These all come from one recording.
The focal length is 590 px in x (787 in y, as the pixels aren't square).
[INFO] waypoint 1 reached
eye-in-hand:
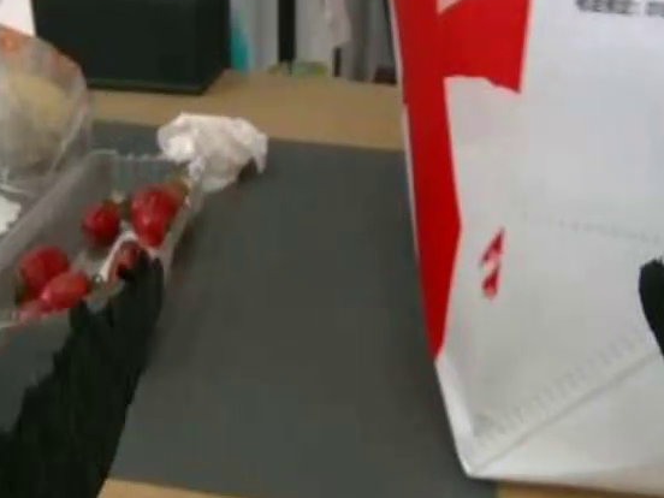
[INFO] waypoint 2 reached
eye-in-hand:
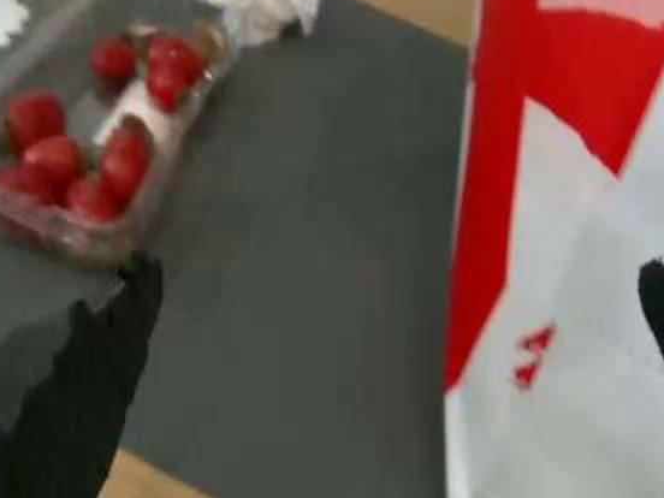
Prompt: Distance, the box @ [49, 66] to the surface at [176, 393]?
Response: 0.193 m

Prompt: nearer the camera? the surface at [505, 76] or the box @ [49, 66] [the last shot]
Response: the surface at [505, 76]

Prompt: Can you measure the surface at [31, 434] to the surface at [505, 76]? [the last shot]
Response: 0.164 m

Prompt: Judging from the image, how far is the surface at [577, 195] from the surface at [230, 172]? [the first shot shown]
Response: 0.349 m

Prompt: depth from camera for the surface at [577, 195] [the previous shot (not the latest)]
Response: 0.223 m

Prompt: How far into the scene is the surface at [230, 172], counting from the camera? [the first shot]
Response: 0.517 m

